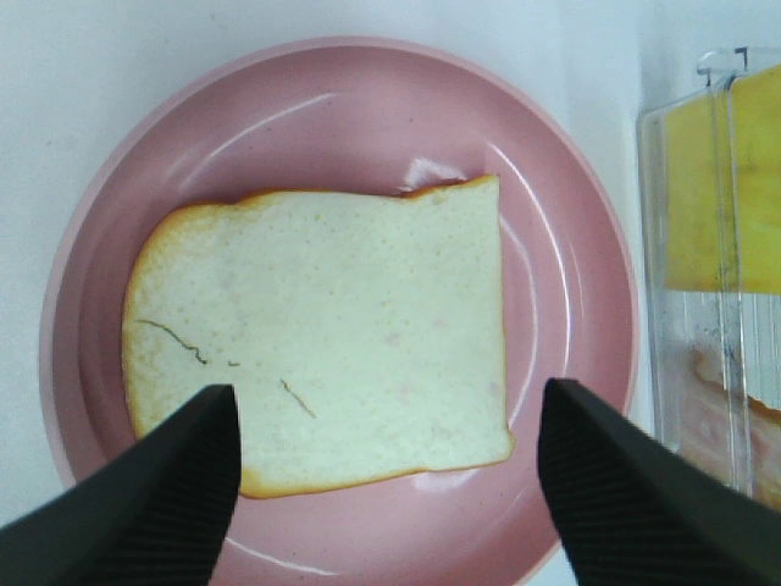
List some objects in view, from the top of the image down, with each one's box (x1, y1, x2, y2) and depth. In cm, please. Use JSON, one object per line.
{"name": "pink plate", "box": [40, 38, 637, 586], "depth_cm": 22.1}
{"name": "clear plastic container", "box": [638, 48, 781, 510], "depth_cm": 23.8}
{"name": "white bread slice", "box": [122, 176, 514, 498], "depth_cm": 20.4}

